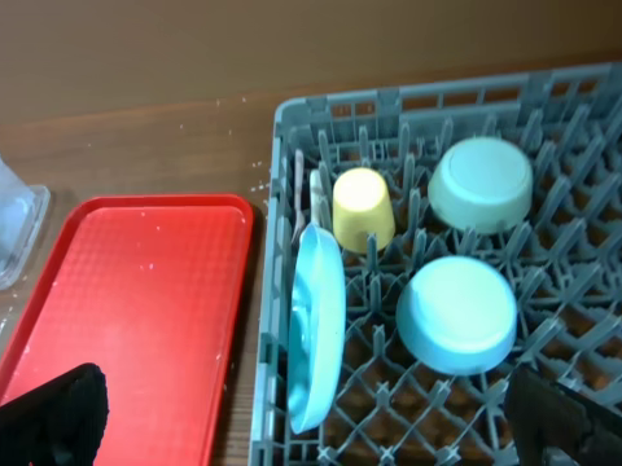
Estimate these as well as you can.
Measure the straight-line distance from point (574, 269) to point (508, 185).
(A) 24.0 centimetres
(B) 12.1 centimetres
B
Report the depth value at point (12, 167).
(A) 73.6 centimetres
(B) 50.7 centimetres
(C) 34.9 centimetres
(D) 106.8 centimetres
A
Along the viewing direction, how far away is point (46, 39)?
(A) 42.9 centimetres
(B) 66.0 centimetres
B
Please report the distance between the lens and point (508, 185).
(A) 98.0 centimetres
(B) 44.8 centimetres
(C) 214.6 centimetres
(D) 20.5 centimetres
B
